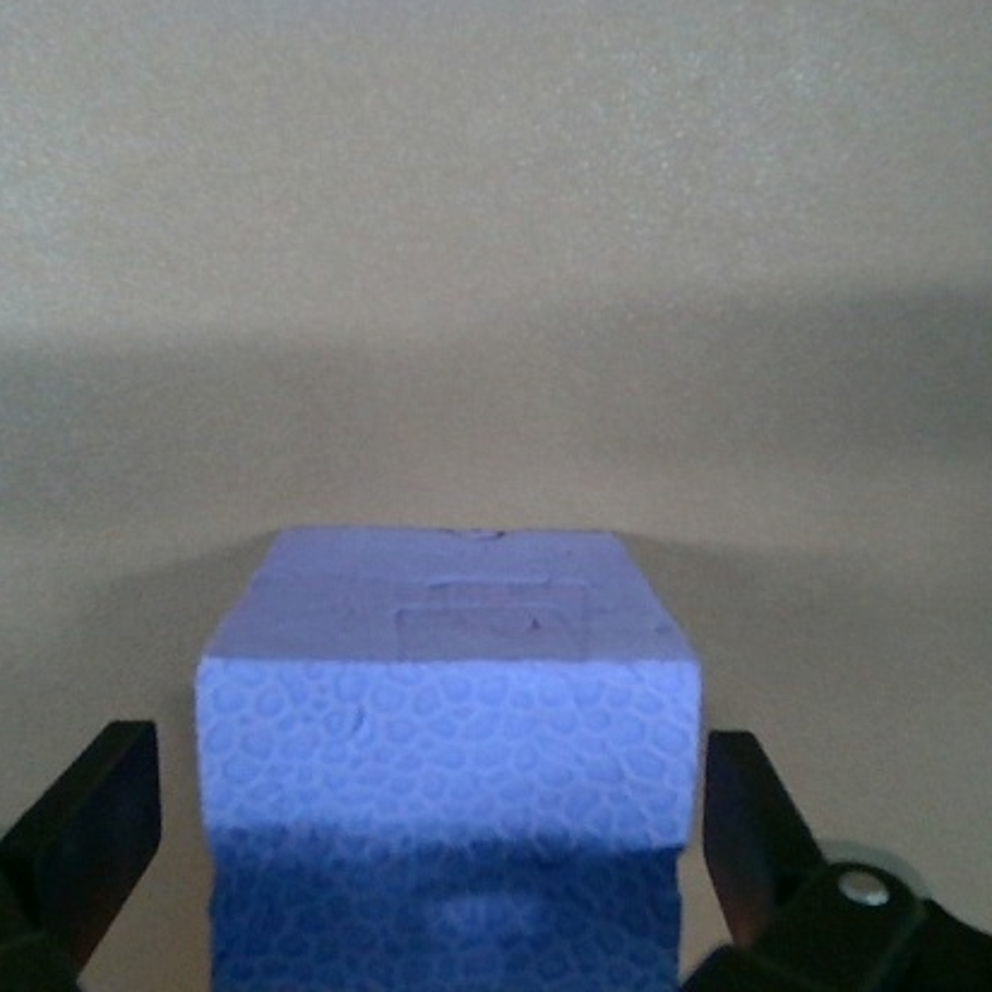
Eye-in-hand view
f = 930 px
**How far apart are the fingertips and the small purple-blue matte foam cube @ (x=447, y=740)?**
Roughly 6.3 centimetres

